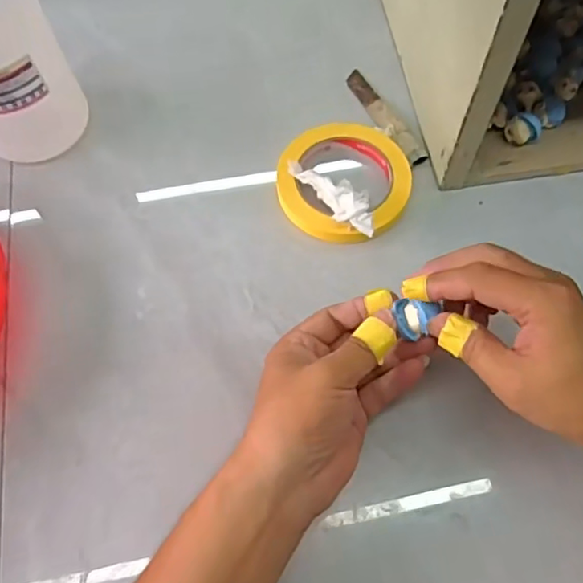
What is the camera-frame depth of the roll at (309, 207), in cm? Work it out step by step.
Edge pixels: (275, 183), (412, 183)
Real size across the view ≈ 11.3 cm
Apparent size = 412 − 275 = 137 px
Focal length ≈ 590 px
Depth = focal length × real size ÷ apparent size = 590 × 11.3 ÷ 137 = 48.7 cm
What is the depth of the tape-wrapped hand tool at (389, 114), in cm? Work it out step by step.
Edge pixels: (348, 75), (424, 161)
Real size across the view ≈ 10.3 cm
Apparent size = √((424 − 348)² + (161 − 75)²) = 115 px
Depth = focal length × real size ÷ apparent size = 590 × 10.3 ÷ 115 = 52.8 cm
